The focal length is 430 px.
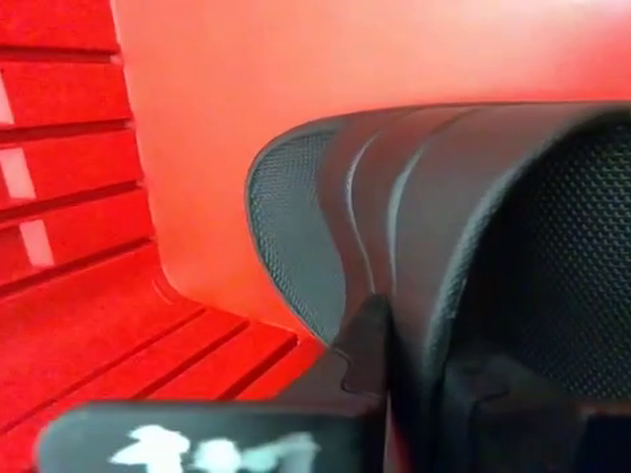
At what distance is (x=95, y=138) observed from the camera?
21.6cm

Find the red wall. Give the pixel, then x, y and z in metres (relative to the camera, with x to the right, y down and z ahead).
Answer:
(38, 197), at (-0.122, -0.017, 0.199)

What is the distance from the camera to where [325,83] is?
0.172 metres

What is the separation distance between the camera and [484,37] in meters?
0.136

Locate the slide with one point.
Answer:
(484,250)

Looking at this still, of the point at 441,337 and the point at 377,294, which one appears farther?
the point at 377,294

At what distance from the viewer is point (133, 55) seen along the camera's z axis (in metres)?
0.220

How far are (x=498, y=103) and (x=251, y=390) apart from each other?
0.486 feet

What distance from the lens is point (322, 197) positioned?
155 mm

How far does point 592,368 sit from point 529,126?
3.23 inches

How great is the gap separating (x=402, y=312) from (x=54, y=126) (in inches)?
7.35

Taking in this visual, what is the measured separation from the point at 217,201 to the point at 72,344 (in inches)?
3.59

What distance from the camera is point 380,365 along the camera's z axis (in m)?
0.066

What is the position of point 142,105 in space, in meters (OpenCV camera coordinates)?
(-0.088, -0.067, 0.227)

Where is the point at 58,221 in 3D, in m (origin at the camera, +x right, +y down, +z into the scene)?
(-0.117, -0.007, 0.206)

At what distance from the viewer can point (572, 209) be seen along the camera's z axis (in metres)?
0.112

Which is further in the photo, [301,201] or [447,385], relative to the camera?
[301,201]

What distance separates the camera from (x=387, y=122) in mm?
131

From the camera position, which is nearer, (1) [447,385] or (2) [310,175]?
(1) [447,385]
